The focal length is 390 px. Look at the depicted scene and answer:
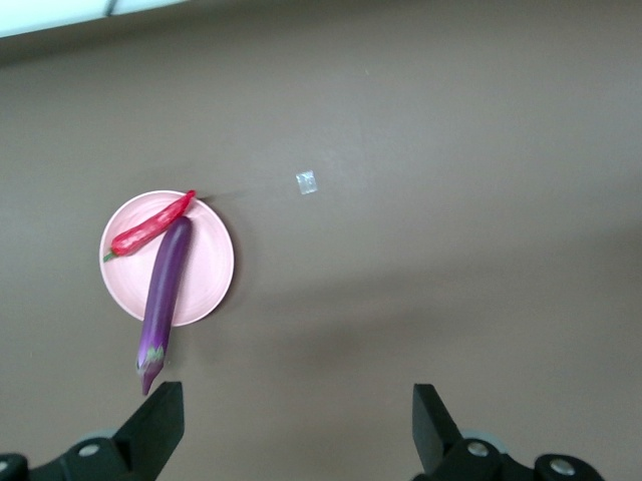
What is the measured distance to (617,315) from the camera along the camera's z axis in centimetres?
55.2

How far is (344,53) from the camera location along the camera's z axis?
21.43 inches

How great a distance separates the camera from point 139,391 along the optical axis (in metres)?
0.60

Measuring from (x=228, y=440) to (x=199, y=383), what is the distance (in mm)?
101

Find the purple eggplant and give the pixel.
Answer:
(164,290)

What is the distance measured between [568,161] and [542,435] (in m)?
0.40

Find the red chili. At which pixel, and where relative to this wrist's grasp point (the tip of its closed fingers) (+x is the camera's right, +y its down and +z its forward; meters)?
(150, 228), offset (-0.239, -0.085, 0.393)

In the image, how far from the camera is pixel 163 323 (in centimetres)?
53.6

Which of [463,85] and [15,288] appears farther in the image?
[15,288]

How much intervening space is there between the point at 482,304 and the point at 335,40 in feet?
1.41

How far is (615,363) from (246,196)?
58.8cm

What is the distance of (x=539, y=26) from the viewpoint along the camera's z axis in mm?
527

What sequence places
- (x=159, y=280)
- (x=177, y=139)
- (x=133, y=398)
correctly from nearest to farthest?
1. (x=159, y=280)
2. (x=177, y=139)
3. (x=133, y=398)

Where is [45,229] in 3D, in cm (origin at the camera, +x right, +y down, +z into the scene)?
(-42.7, -2.3, 59.0)

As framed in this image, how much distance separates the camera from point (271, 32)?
1.797ft

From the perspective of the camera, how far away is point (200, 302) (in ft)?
1.88

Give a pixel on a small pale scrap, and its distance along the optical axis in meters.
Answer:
(307, 182), 0.562 meters

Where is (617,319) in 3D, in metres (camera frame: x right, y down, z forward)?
(0.421, 0.107, 0.553)

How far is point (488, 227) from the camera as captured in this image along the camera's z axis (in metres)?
0.55

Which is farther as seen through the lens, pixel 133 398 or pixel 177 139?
pixel 133 398

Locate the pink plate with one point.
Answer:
(210, 267)
